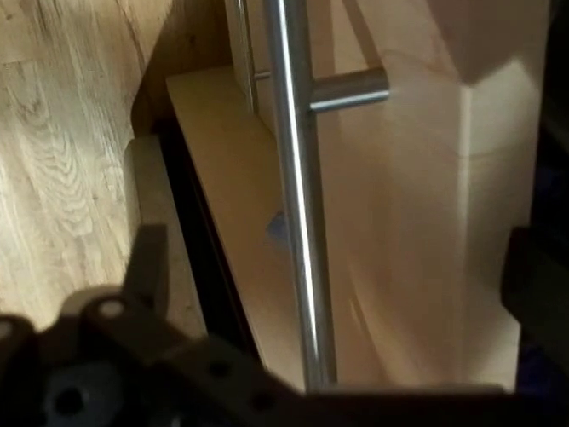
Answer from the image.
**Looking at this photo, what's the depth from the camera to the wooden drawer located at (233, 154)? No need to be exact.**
~64 centimeters

